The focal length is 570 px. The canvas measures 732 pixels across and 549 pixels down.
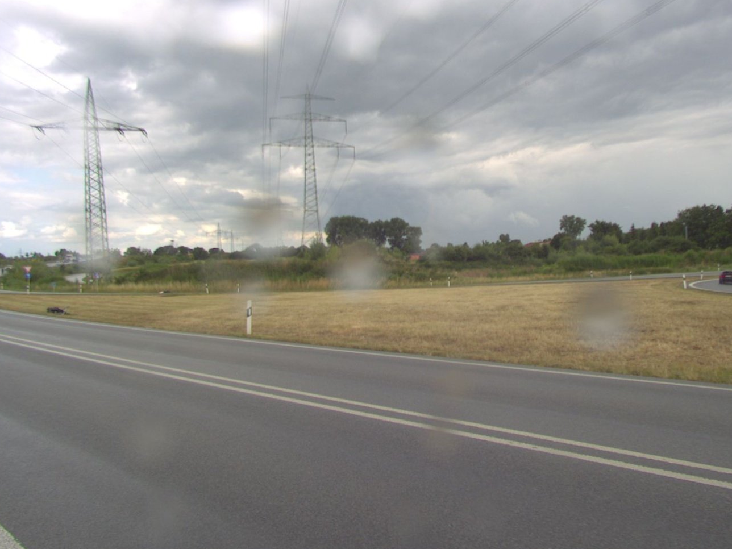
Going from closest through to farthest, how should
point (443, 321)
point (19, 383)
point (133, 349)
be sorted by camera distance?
point (19, 383)
point (133, 349)
point (443, 321)

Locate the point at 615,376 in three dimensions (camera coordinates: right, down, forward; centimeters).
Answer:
(380, 151, 839)

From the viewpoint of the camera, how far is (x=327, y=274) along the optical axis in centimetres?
7936

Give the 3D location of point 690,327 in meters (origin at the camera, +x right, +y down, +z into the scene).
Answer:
(8.51, 1.36, 14.36)

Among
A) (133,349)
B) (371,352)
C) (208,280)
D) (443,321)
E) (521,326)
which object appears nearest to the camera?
(371,352)

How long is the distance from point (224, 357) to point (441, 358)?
455 centimetres

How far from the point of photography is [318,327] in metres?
19.9

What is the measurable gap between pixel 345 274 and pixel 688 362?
69.7 metres

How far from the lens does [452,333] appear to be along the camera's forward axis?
15740 millimetres

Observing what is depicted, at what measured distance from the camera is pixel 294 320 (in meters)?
23.1

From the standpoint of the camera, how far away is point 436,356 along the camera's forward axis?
1167 cm

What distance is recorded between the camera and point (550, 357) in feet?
37.7

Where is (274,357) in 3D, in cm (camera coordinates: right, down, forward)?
(-187, 168, 1189)

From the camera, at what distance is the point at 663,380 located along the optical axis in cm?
793

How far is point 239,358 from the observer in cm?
1200

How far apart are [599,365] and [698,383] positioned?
2.11 metres

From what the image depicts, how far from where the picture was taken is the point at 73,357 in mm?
12590

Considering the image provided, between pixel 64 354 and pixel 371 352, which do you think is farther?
pixel 64 354

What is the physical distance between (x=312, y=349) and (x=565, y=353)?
5723mm

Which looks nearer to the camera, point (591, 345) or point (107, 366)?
point (107, 366)

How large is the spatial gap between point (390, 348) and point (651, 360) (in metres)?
5.41

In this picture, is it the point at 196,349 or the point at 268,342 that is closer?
the point at 196,349

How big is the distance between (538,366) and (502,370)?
701 millimetres
